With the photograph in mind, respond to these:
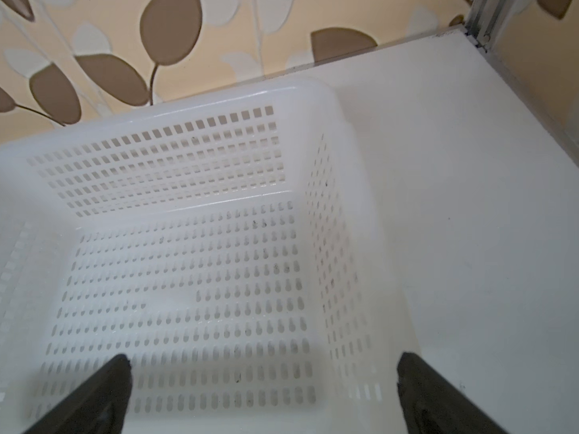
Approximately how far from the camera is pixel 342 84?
1.208 feet

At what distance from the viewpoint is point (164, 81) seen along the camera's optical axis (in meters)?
0.410

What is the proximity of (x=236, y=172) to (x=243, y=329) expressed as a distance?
141 mm

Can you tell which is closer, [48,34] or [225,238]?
[225,238]

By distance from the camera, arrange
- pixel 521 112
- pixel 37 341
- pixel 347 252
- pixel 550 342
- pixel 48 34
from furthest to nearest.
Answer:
pixel 48 34, pixel 521 112, pixel 37 341, pixel 550 342, pixel 347 252

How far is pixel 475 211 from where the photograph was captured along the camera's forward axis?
0.853ft

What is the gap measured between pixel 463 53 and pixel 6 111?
2.250 ft

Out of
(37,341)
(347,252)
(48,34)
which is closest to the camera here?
(347,252)

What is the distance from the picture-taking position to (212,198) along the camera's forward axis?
0.291 m

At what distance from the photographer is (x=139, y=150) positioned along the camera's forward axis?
244 mm

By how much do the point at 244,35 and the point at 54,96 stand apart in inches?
12.47

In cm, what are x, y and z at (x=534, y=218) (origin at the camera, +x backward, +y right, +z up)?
(-25.2, 20.9, -0.2)

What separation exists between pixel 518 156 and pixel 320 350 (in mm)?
260

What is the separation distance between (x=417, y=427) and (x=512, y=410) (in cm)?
15.9

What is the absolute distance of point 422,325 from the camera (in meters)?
0.219

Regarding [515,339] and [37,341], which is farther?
[37,341]

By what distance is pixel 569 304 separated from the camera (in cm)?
21.8

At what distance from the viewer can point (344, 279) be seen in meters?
0.167

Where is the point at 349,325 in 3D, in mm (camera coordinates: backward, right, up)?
(-165, 35, -61)

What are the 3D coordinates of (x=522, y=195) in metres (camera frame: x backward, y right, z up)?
(-0.264, 0.208, 0.018)

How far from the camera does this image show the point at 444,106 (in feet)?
1.069

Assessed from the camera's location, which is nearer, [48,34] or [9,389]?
[9,389]

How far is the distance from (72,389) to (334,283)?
9.79 inches
